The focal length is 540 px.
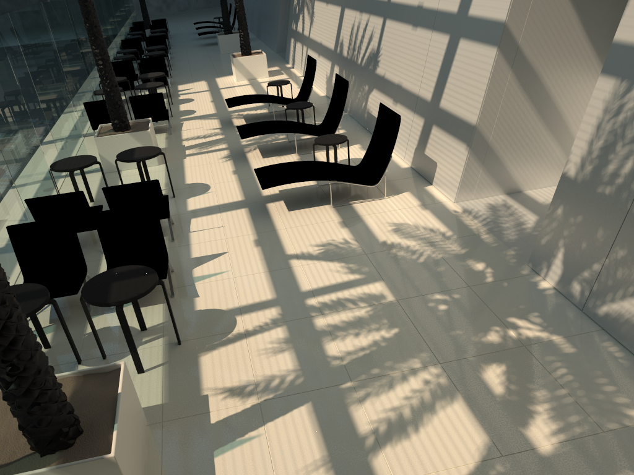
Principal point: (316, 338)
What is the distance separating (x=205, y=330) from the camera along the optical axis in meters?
5.57

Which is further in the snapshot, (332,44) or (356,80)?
(332,44)

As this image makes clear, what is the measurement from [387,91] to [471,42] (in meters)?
2.97

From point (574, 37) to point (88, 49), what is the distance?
39.8ft

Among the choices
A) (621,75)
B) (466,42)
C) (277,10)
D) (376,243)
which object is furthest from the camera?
(277,10)

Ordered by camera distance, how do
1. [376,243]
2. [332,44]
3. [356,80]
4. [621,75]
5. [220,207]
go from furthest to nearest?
[332,44]
[356,80]
[220,207]
[376,243]
[621,75]

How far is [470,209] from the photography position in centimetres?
747

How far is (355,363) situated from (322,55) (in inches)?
475

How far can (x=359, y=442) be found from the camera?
4148 millimetres

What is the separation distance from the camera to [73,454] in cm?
343

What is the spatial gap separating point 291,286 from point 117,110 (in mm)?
6155

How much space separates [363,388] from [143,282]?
2200 mm

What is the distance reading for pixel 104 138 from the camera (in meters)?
9.77

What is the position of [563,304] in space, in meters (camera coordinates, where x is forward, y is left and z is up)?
(5.44, -2.48, 0.34)

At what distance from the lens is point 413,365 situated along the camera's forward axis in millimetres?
4842

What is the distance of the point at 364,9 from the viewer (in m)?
11.1

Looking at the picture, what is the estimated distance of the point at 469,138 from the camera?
7.27 metres

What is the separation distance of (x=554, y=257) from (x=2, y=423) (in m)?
5.27

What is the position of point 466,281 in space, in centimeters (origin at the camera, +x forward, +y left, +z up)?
(595, -165, 63)

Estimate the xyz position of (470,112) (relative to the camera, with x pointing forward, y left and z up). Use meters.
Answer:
(7.23, -2.06, 3.02)

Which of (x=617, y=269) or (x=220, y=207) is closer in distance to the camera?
(x=617, y=269)

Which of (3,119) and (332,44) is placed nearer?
(3,119)

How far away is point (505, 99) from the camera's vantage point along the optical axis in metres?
7.02
